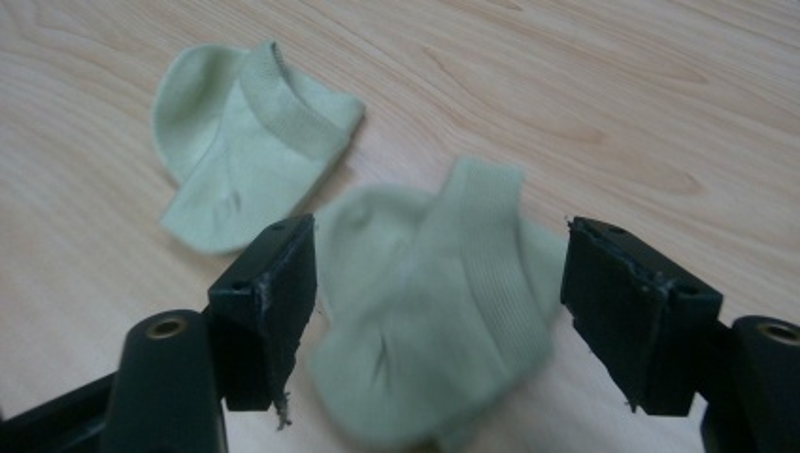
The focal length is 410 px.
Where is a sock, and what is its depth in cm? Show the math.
Pixel: (253, 127)
Endpoints: (172, 232), (286, 65)
Apparent span = sqrt((286 - 172)**2 + (232 - 65)**2) = 202 px
Physical span ~ 8.4 cm
Depth = focal length * physical span / apparent span = 410 * 8.4 / 202 = 17.0 cm
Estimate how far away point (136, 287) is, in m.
0.150
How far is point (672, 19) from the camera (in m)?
0.215
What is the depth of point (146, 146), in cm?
18.2
